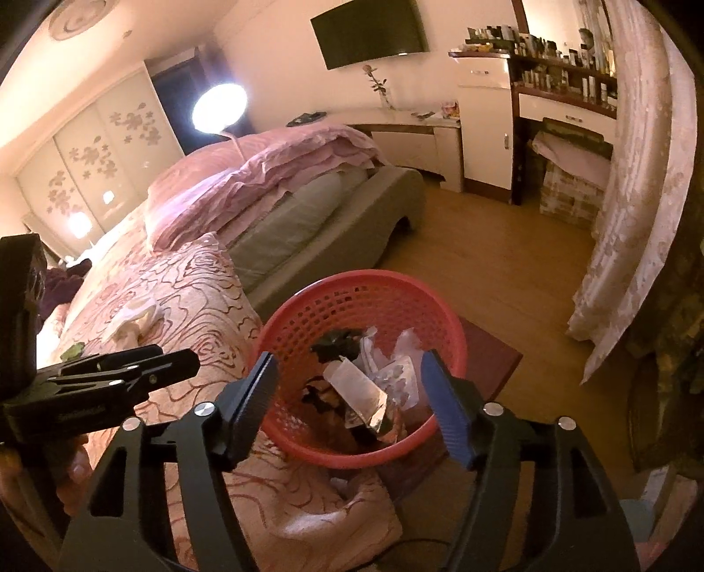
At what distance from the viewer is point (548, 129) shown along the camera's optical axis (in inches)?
35.23

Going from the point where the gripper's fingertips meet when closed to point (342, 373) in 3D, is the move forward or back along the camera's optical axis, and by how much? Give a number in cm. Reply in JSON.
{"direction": "forward", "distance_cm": 13.8}

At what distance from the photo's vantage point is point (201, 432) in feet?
0.197

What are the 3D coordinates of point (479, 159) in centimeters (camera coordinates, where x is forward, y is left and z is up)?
(115.2, -66.4, 66.2)

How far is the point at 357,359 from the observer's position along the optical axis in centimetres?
31.6

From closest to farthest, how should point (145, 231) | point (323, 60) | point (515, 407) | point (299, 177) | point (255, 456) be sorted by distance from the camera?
point (255, 456) < point (515, 407) < point (299, 177) < point (145, 231) < point (323, 60)

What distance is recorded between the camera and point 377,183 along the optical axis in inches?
39.63

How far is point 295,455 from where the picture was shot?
0.183 metres

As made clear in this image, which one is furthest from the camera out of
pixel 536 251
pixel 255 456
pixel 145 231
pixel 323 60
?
pixel 323 60

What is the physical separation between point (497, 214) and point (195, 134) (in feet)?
11.930

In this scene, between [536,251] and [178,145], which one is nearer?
[536,251]

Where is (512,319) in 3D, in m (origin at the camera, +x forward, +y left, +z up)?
(0.778, -0.539, -0.098)

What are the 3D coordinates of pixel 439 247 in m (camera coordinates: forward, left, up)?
(1.098, -0.382, 0.177)

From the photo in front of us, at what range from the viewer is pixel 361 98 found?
5.873 feet

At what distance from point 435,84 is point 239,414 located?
6.294 feet

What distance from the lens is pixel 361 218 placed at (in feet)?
3.050

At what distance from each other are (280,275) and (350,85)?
188.1 cm

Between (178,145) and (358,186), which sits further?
(178,145)

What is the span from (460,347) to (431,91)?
1821mm

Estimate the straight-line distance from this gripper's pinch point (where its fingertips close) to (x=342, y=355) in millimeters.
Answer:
191

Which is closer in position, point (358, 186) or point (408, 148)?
point (358, 186)

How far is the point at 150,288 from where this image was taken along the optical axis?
0.330 m

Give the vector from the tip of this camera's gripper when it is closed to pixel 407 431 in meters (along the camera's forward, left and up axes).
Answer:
(0.091, -0.052, -0.094)

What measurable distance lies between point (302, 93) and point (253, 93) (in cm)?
106.7

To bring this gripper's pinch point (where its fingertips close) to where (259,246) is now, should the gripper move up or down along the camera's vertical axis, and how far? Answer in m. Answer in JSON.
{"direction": "up", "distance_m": 0.168}

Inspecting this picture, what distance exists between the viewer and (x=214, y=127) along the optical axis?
75.4 centimetres

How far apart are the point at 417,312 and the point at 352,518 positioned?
21.1 cm
